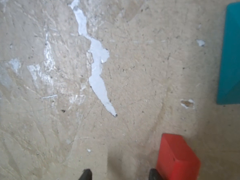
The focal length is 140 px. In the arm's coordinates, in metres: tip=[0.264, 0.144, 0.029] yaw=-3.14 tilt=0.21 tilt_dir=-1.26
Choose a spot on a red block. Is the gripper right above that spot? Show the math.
Red block: at (176, 168)
Where the gripper would land: (119, 157)
Offset right in the image: about 0.033 m
Offset up in the image: about 0.018 m, ignoring height (the point only appears below the landing spot because of the viewpoint)
Image right, in the arm's axes = (cos(yaw), sin(yaw)) = (cos(-3.14), sin(-3.14)) = (-1.000, -0.002)
Image up, in the arm's axes = (-sin(yaw), cos(yaw)) = (0.002, -1.000)
Move = offset right * image right + offset up * image up = 0.033 * (-1.000, -0.002) + 0.018 * (0.002, -1.000) = (-0.033, -0.018) m
Goal = tip + move = (0.264, 0.144) + (-0.033, -0.018) = (0.231, 0.126) m
Length of the move = sqrt((-0.033)^2 + (-0.018)^2) = 0.038 m
Lined up (within 0.02 m)? 0.038 >= 0.02, so no
